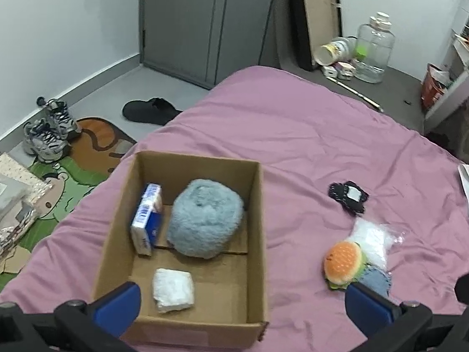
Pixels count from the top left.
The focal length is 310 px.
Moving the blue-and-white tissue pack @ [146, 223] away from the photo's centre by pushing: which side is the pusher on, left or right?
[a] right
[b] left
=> a
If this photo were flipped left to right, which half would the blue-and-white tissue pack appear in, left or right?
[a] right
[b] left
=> a
